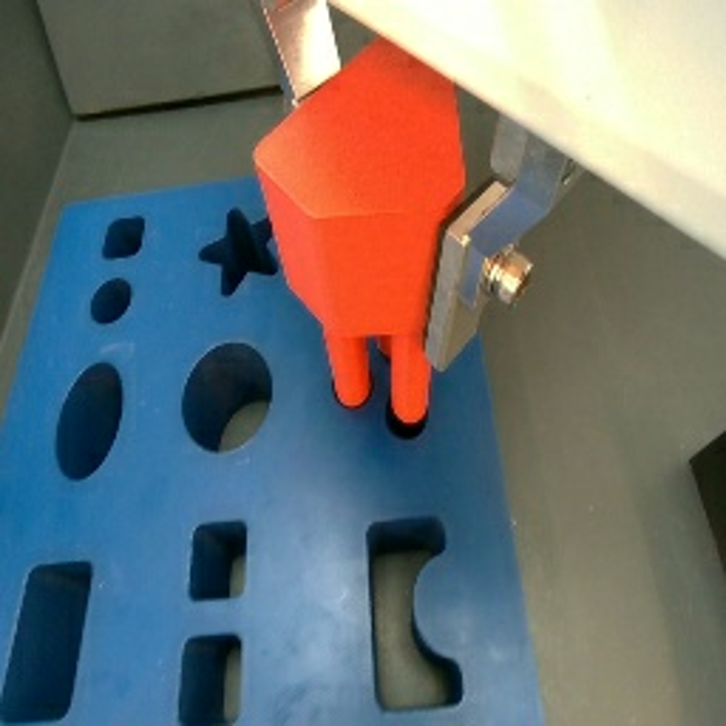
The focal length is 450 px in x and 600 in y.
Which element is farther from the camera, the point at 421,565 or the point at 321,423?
the point at 421,565

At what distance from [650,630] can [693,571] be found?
0.032 metres

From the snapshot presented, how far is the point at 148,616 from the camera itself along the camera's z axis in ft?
0.569

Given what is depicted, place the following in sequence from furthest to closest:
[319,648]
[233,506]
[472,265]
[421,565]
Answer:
[421,565] → [233,506] → [319,648] → [472,265]

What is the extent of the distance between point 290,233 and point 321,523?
0.095m

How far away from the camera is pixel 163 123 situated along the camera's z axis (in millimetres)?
362

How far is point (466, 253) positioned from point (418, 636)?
4.68 inches

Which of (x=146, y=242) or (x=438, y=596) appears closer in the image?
(x=438, y=596)

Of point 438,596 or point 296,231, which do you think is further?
point 438,596

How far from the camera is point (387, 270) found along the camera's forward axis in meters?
0.121

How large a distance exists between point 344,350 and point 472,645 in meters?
0.093

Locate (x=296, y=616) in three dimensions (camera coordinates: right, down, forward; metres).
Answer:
(-0.022, 0.072, 0.169)

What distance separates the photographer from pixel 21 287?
0.307 meters

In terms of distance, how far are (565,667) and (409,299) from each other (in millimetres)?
158

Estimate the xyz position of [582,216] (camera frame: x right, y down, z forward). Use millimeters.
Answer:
(151, -74, 292)

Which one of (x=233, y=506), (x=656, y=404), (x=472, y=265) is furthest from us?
(x=656, y=404)

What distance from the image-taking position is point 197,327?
0.223 metres

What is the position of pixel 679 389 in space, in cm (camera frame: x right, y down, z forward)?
(17.9, 1.0, 24.2)

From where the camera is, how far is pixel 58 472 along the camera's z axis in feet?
0.655

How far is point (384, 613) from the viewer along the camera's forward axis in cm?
21.2

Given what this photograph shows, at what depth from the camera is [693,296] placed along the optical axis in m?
0.263

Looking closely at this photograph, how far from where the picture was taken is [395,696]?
7.83 inches

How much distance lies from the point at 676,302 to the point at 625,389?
0.060 m
